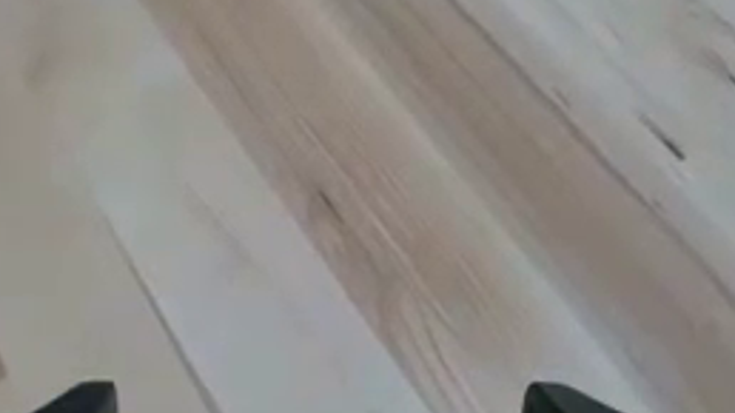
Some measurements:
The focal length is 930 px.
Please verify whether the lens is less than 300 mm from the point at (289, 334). yes
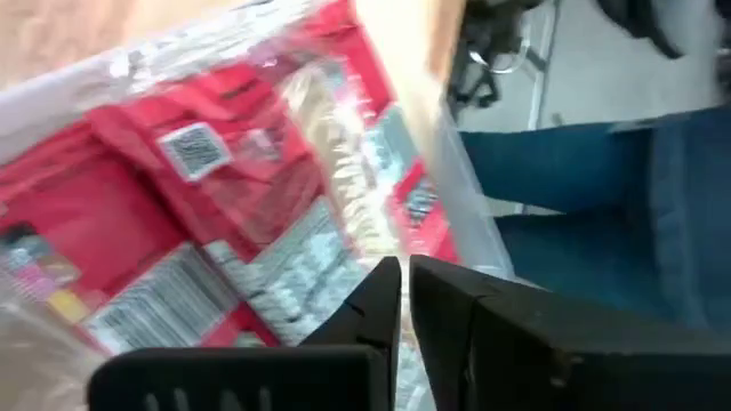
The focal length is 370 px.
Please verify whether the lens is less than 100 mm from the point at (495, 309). yes
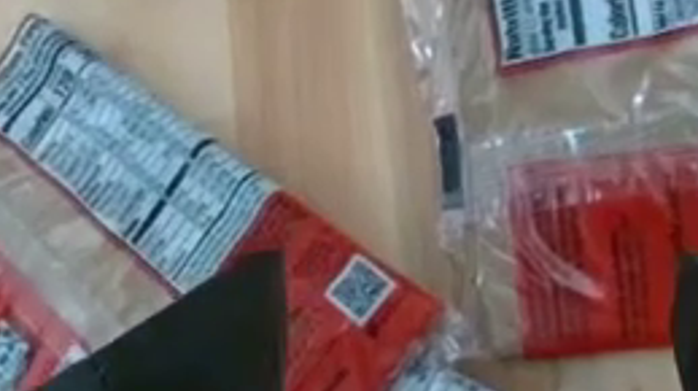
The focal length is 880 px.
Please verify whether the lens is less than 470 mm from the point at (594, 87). yes
